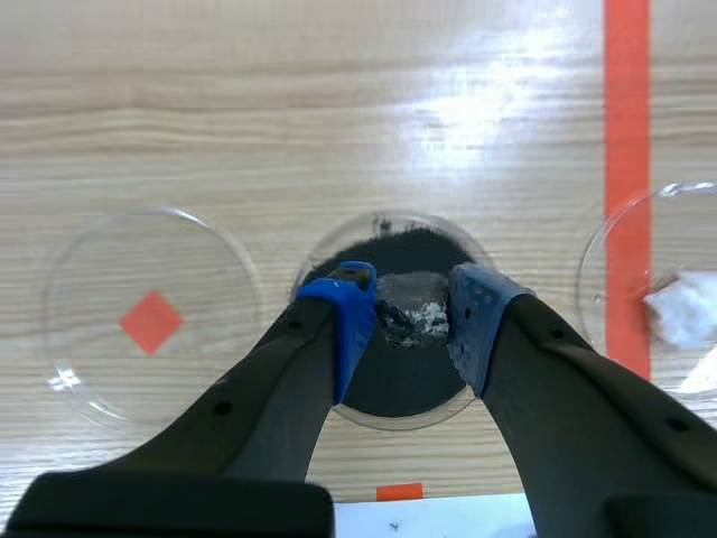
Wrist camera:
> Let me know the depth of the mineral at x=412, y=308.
roughly 138mm
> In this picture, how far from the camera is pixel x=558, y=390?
roughly 91mm
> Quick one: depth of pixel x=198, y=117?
roughly 188mm
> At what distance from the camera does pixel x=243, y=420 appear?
roughly 74mm
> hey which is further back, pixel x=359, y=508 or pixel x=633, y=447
pixel x=359, y=508
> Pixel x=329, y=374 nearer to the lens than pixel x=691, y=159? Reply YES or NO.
YES
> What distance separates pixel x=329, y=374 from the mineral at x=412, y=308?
roughly 36mm
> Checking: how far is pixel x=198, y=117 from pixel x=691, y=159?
roughly 221mm
